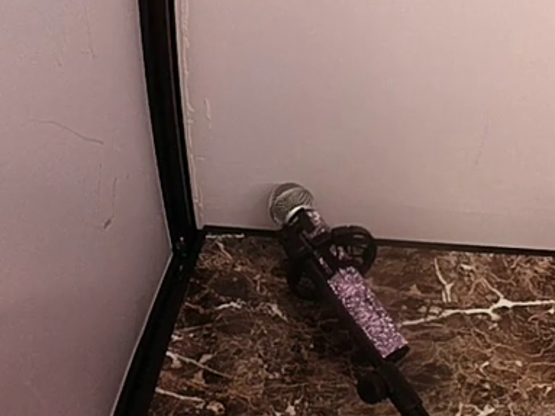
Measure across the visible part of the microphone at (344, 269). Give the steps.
Physical size: about 8.8 cm
Edge pixels: (293, 287), (373, 260)
Size in pixels = sqrt((373 - 293)^2 + (287 - 260)^2) = 84 px
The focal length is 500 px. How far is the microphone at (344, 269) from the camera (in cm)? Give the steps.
Distance from the camera = focal length * physical size / size in pixels = 500 * 8.8 / 84 = 52.4 cm
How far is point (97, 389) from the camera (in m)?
0.390
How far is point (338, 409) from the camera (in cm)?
42.3
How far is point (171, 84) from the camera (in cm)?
49.7
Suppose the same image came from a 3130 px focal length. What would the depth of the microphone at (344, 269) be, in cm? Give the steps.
Distance from the camera = focal length * physical size / size in pixels = 3130 * 8.8 / 84 = 327.9 cm
